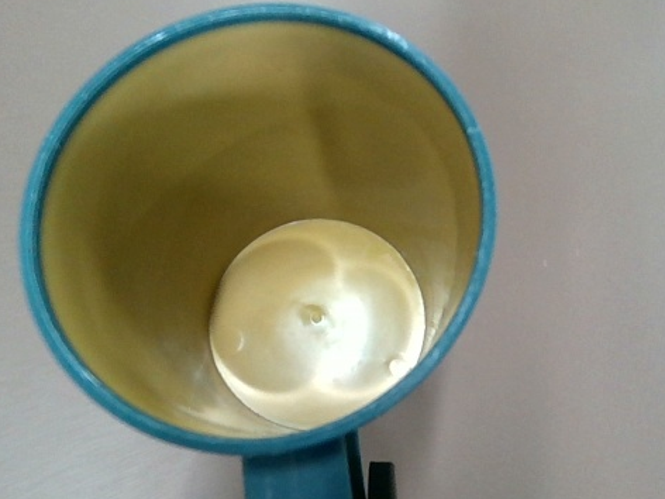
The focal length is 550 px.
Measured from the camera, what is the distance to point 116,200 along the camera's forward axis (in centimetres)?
11.3

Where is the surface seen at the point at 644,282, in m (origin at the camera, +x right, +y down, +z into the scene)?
(0.157, 0.016, 0.263)

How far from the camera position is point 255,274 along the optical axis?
0.562 ft

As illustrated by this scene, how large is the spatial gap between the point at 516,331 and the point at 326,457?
0.534 feet

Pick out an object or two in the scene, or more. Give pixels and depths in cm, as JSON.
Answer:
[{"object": "cup", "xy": [261, 224], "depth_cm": 16.7}]

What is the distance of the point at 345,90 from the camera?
115 mm

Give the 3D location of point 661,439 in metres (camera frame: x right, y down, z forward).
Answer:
(0.144, 0.083, 0.224)

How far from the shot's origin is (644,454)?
219mm

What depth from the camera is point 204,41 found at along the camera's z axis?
0.339 ft

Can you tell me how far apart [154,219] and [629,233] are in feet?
0.81

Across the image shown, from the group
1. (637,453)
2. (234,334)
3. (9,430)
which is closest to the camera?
(234,334)

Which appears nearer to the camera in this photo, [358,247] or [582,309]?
[358,247]

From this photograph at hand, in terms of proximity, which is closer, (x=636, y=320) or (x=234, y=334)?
(x=234, y=334)

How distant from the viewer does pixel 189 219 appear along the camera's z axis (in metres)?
0.14

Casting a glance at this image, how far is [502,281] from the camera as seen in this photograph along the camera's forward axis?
24.9 centimetres

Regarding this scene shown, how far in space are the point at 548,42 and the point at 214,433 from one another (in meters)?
0.33

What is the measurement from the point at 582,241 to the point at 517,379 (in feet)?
0.28

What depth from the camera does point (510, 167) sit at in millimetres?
283
